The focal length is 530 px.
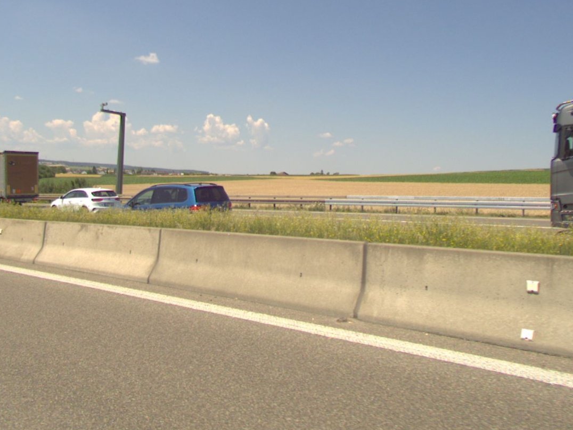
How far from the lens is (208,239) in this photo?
7407 mm

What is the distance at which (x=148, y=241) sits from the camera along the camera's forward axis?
8136 millimetres

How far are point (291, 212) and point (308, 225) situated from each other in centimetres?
101

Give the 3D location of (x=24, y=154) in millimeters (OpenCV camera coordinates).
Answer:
(-18723, -4178, 36357)

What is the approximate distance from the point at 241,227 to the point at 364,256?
10.2ft

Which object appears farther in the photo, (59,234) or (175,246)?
(59,234)

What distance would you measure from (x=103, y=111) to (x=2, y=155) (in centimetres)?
947

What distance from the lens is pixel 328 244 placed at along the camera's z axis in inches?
246

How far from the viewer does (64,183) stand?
168 ft

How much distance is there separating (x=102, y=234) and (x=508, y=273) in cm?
641

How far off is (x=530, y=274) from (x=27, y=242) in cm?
915

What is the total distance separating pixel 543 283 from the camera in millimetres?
4925

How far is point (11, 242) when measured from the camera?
35.3ft

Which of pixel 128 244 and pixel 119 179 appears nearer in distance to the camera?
pixel 128 244

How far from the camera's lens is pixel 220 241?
722cm

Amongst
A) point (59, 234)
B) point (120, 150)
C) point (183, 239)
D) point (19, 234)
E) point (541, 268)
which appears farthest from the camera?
point (120, 150)

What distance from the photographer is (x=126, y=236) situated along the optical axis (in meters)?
8.53

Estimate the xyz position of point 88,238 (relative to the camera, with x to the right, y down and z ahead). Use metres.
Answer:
(-3.50, 0.41, 9.14)

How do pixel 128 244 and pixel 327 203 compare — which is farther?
pixel 327 203

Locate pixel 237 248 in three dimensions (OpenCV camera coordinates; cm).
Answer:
(-66, 42, 704)

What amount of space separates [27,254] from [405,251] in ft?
25.4

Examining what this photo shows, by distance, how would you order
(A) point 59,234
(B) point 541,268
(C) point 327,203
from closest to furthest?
(B) point 541,268, (A) point 59,234, (C) point 327,203

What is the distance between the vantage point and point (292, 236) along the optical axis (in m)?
7.53
